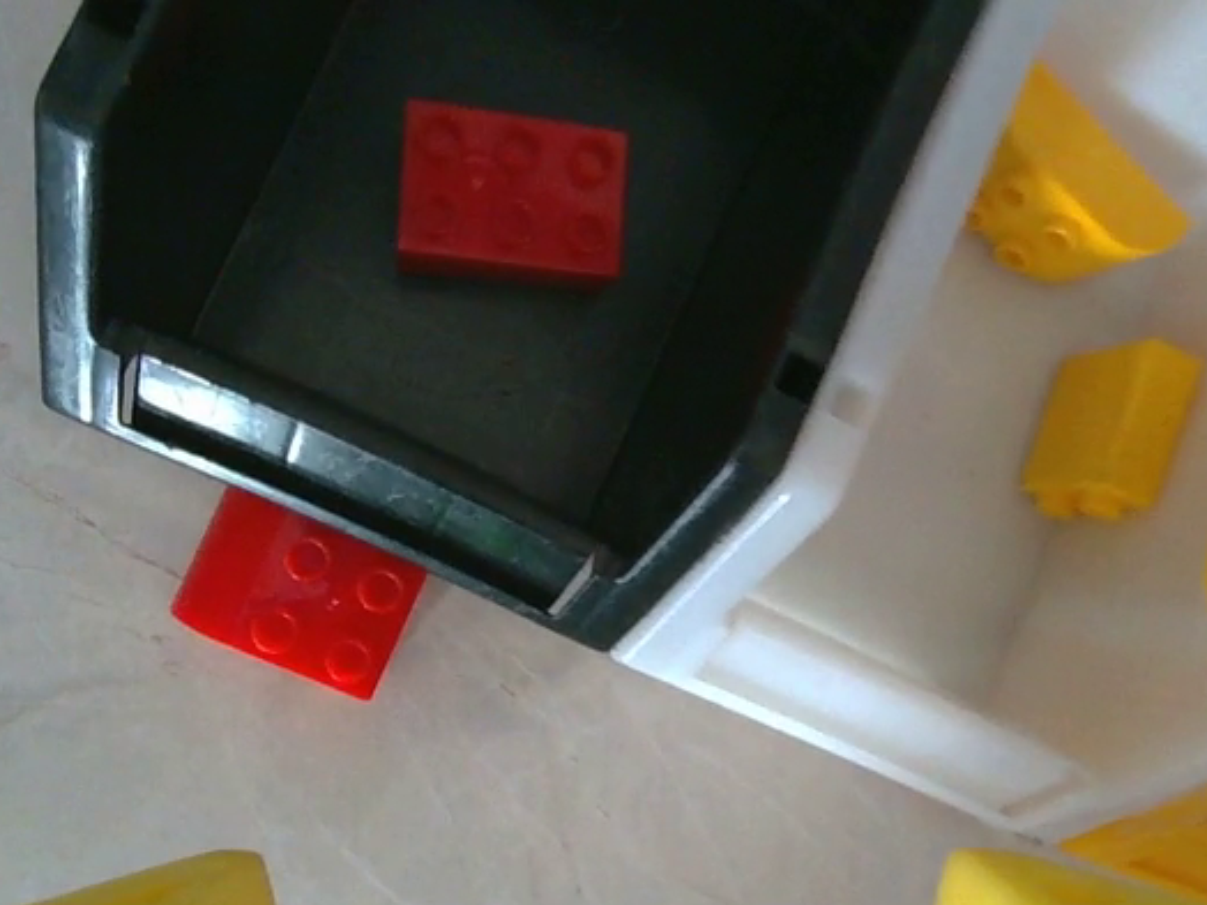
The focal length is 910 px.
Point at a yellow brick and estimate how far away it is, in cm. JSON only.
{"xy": [1120, 401], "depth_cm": 22.2}
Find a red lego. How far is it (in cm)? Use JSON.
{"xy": [514, 196], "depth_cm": 19.4}
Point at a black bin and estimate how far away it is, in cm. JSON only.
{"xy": [551, 447], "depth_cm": 21.4}
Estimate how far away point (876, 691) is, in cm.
19.4
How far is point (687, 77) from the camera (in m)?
0.221
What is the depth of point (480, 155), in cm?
19.1
